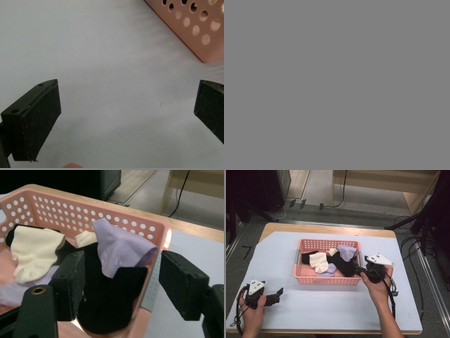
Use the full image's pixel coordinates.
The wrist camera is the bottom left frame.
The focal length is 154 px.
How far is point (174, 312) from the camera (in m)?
0.217
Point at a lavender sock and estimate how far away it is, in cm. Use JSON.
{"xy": [120, 245], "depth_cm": 21.5}
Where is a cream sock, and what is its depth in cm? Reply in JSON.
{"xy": [35, 251], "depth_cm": 25.7}
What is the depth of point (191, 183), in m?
1.231
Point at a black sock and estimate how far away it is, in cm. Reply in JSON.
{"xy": [113, 304], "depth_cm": 18.5}
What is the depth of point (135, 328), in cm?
12.2
